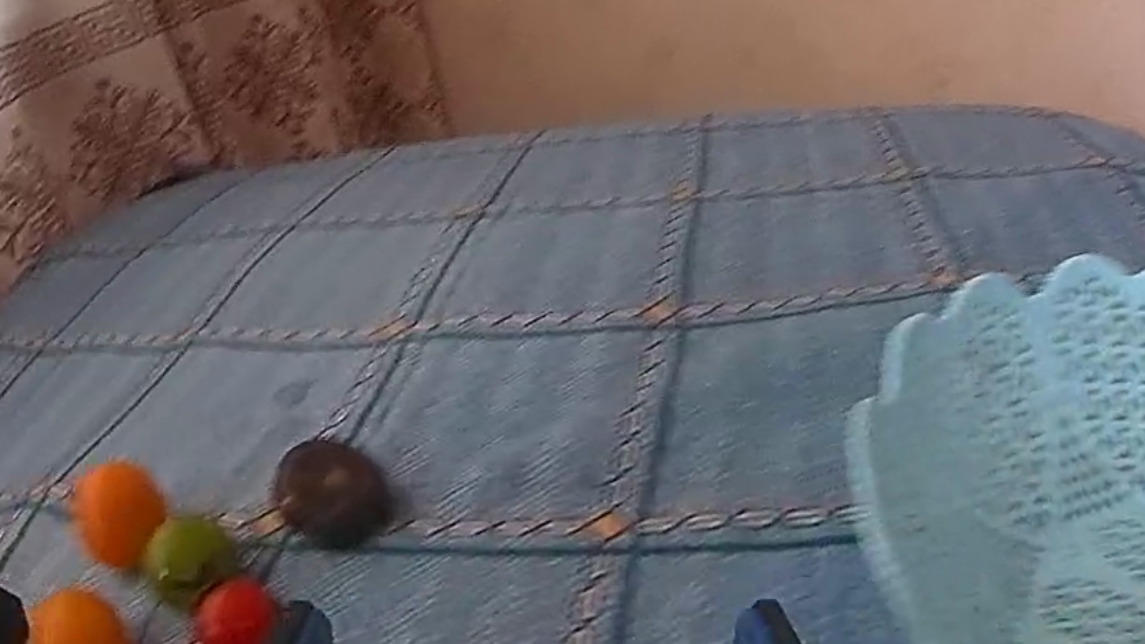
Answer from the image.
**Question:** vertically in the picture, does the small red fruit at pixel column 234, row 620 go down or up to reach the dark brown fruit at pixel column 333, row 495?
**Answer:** Up

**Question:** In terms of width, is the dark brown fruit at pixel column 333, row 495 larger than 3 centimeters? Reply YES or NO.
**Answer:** YES

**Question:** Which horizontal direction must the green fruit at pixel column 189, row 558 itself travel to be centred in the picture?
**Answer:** Right

